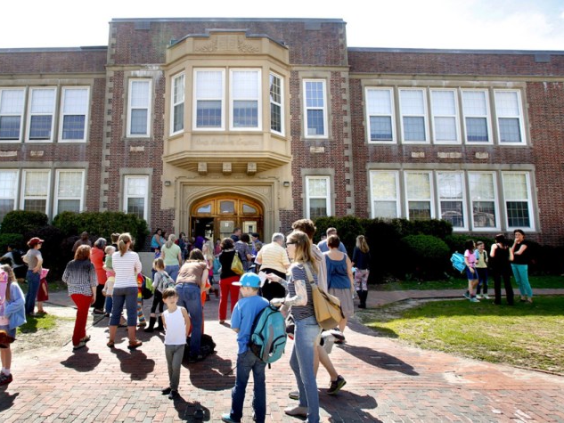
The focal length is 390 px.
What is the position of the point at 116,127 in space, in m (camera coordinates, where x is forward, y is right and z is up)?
(16.43, -7.07, 3.58)

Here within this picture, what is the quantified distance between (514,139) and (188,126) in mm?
14738

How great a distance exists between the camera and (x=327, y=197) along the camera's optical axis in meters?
16.5

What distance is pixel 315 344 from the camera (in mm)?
4139

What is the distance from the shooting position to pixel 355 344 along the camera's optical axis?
6.98 m

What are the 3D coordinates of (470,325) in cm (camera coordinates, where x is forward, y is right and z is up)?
(805, 393, -237)

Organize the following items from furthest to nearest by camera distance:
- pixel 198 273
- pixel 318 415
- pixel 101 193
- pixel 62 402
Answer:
pixel 101 193 > pixel 198 273 > pixel 62 402 > pixel 318 415

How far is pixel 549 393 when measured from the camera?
490 centimetres

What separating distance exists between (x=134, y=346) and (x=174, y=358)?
2185mm

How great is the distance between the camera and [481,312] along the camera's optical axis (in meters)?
9.38

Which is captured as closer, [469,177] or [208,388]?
[208,388]

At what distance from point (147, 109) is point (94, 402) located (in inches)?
561

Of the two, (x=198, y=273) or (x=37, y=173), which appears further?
(x=37, y=173)

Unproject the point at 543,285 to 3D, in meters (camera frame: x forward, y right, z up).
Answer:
(13.79, 9.32, -2.63)

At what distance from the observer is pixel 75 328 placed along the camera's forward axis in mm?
6593

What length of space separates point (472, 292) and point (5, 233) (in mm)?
16066

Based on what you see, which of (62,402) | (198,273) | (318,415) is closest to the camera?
(318,415)

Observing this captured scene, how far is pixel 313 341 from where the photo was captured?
13.3 feet

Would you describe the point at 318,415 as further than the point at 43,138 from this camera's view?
No

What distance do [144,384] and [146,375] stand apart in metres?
0.32

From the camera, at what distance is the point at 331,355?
6.29m

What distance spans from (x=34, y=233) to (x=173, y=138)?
6104 millimetres

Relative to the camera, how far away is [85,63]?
1743 centimetres
